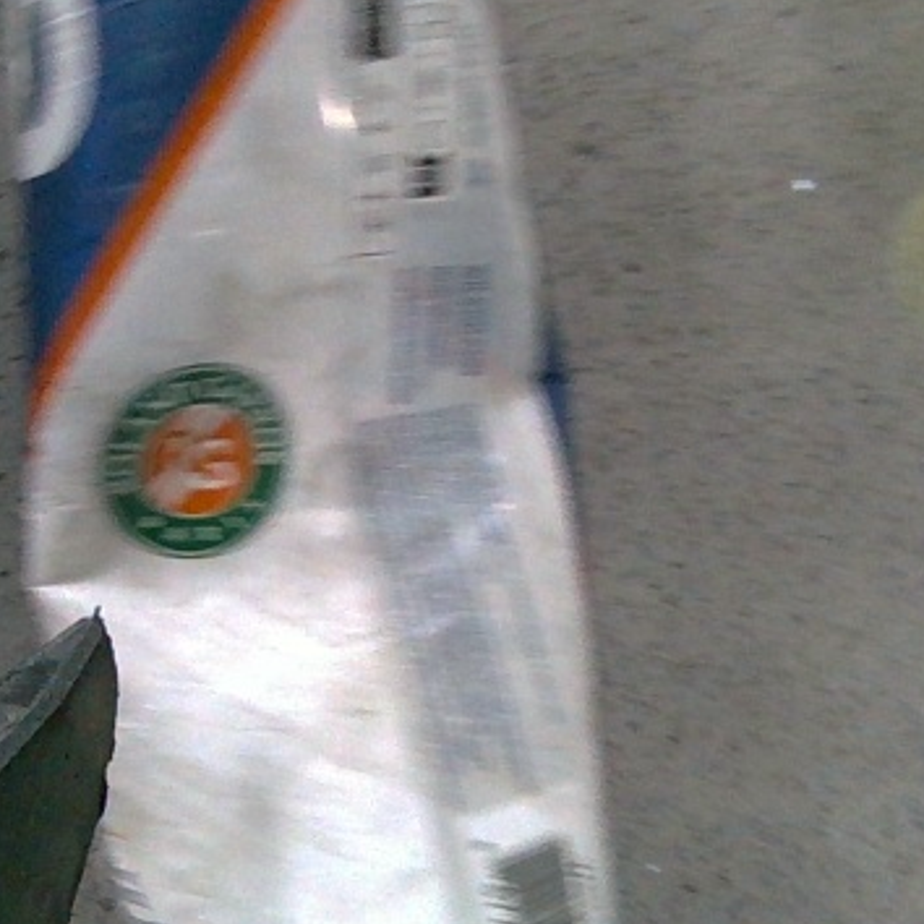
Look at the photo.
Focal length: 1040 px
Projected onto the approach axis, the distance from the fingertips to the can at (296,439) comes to 0.05 m.
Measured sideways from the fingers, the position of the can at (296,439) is 0.03 m left.
